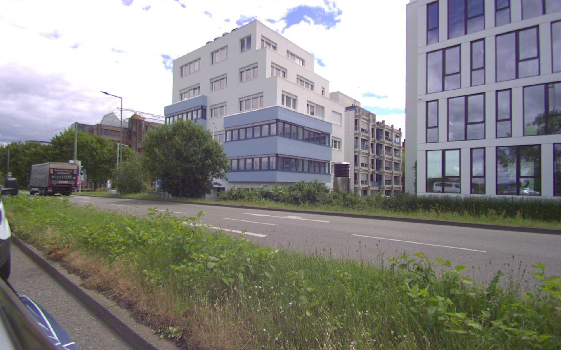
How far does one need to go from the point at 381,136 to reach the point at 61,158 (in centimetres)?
7358

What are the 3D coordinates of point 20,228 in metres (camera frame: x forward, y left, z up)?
(7.13, 6.26, -1.30)

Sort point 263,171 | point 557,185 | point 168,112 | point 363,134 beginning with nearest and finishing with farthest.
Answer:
point 557,185 → point 263,171 → point 168,112 → point 363,134

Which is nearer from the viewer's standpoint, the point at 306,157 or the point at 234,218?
the point at 234,218

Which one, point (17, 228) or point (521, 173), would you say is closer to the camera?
point (17, 228)

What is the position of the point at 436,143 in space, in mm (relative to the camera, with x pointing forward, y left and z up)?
(20588, -11297, 2133)

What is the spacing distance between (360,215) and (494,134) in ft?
43.1

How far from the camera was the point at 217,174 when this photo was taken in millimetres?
22701

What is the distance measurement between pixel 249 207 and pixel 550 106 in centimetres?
1822

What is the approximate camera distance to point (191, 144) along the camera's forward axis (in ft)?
66.9

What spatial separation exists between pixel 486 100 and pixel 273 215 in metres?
16.2

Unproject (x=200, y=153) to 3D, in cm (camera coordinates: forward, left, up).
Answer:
(2047, 534, 142)

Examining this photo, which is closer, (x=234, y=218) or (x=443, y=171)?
(x=234, y=218)

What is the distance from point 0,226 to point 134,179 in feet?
81.1

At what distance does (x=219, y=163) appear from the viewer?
71.9 feet

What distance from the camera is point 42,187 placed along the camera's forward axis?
102 feet

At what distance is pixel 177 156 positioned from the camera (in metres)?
21.0

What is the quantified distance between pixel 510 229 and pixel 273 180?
77.9 feet

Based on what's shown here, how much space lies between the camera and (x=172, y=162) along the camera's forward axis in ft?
68.4

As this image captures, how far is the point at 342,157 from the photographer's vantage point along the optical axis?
144 ft

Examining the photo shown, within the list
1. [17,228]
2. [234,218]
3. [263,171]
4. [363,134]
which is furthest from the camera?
[363,134]

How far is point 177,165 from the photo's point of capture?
66.9ft

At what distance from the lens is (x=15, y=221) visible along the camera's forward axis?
7781mm
